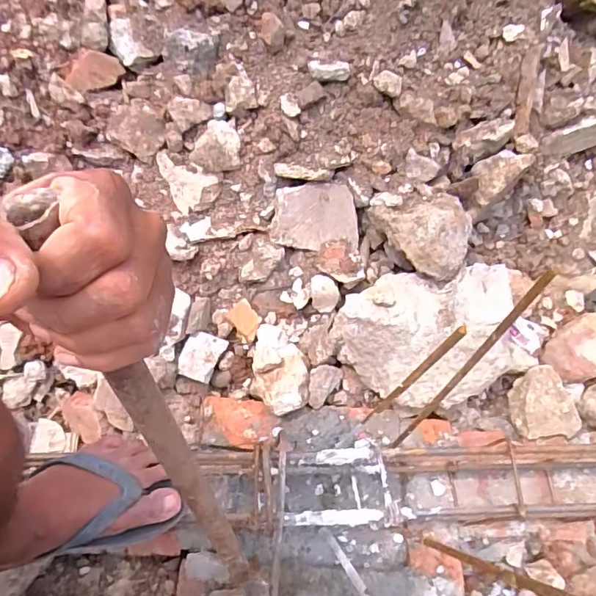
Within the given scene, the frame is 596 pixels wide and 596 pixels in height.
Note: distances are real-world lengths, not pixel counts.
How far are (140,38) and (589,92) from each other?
700 mm

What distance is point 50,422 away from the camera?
76.6cm

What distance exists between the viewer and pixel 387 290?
0.735m

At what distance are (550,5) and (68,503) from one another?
0.923 meters

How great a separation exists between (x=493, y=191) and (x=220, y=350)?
48.1cm

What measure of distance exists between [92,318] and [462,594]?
2.343 ft

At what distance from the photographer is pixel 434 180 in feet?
2.491

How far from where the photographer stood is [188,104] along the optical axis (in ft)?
2.499

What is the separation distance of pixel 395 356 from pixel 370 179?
27.7 centimetres

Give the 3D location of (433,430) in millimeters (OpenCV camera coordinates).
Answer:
(215, 211, 780)

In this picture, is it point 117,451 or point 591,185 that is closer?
point 117,451

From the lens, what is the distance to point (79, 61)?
0.771 meters

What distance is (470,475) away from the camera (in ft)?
2.459

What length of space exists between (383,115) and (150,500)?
0.604 m

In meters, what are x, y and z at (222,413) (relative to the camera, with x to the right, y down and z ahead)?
(-0.120, 0.184, 0.782)

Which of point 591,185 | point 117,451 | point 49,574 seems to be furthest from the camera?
point 591,185

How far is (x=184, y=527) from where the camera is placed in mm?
710

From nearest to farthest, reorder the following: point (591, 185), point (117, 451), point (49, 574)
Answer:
1. point (117, 451)
2. point (49, 574)
3. point (591, 185)

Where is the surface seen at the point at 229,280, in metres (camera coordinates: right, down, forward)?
(-0.111, -0.028, 0.796)

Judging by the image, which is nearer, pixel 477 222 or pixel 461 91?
pixel 461 91

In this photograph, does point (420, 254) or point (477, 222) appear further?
point (477, 222)

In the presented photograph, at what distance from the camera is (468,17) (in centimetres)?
73.7

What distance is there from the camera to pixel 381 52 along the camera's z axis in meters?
0.715
